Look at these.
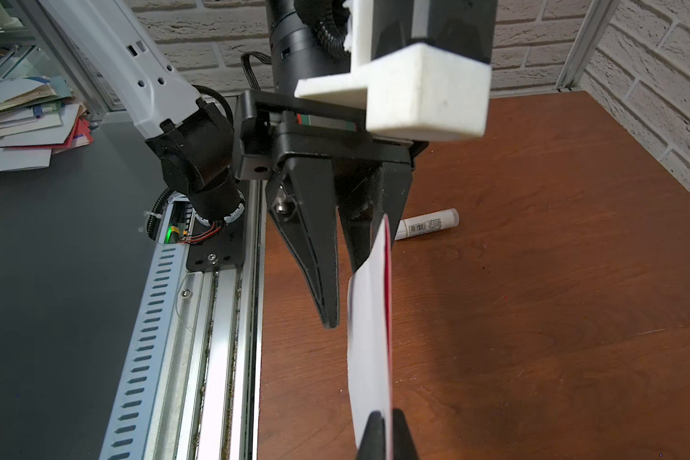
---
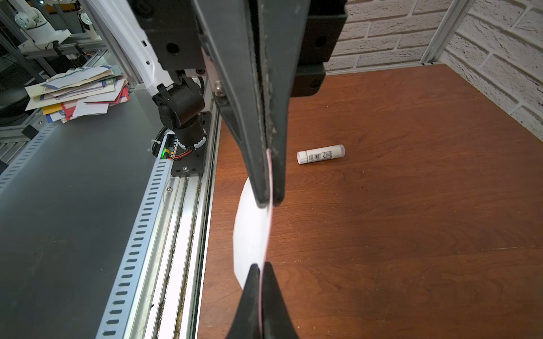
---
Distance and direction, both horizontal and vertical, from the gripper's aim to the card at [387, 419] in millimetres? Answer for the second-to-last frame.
Right: 2 mm, up: 12 mm

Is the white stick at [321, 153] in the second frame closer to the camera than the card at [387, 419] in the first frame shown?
No

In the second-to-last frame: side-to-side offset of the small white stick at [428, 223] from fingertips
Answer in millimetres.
Right: 66 mm

